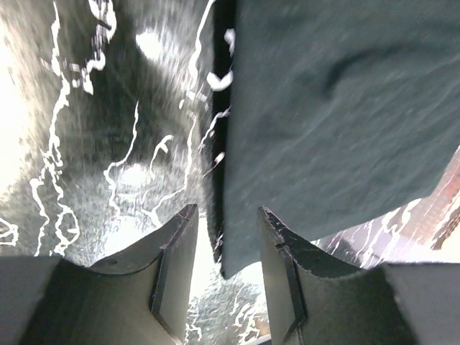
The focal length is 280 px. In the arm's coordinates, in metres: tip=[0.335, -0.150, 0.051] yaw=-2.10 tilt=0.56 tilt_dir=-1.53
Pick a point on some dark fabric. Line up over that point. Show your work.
Dark fabric: pixel (343, 121)
Going straight down, the gripper lands at: (198, 174)
Offset right in the image ≈ 0.106 m
Offset up in the image ≈ 0.023 m
Image right, in the arm's axes = (cos(yaw), sin(yaw)) = (cos(-2.10), sin(-2.10)) = (-0.505, -0.863)
Image up, in the arm's axes = (-sin(yaw), cos(yaw)) = (0.863, -0.505)
Move = offset right * image right + offset up * image up = 0.106 * (-0.505, -0.863) + 0.023 * (0.863, -0.505) = (-0.034, -0.103) m
Goal = tip + move = (0.335, -0.150) + (-0.034, -0.103) = (0.301, -0.253) m
Distance to move = sqrt((-0.034)^2 + (-0.103)^2) = 0.108 m
Lined up to begin with (within 0.02 m)? 0.108 >= 0.02, so no
